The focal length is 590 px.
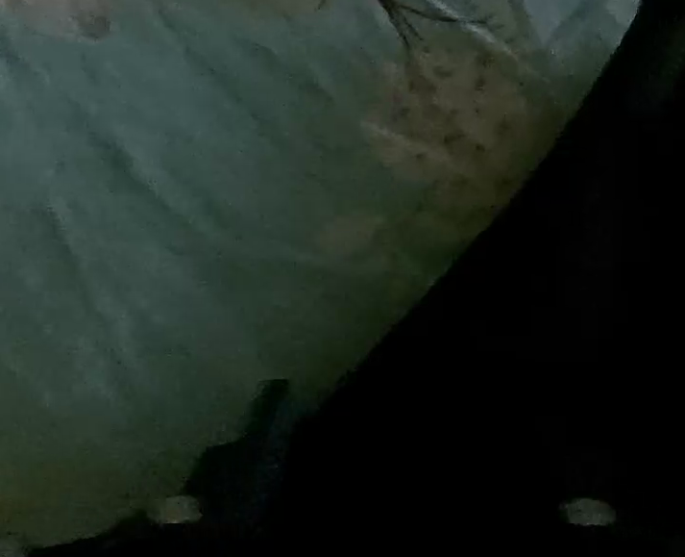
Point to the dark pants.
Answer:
(587, 322)

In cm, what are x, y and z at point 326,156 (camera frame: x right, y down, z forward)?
(-0.5, -3.2, 15.5)

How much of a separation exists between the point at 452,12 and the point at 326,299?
3.74 inches

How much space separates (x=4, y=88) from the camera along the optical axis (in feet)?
0.461

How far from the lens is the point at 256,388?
138mm

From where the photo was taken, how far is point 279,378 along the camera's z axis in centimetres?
14.0

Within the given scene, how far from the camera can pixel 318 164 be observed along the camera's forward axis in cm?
15.4

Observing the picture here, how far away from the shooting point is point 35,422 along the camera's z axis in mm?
135

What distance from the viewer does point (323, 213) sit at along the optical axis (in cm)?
15.2

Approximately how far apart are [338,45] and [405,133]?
0.105 ft

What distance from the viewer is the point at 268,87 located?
0.155 metres

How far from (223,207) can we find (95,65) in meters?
0.056

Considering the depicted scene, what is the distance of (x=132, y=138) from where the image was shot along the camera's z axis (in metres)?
0.147

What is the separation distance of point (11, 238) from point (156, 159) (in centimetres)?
4.4

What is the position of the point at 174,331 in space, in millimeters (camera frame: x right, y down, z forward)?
(-40, 13, 138)

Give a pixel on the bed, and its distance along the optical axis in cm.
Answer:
[110, 175], 14.4 cm
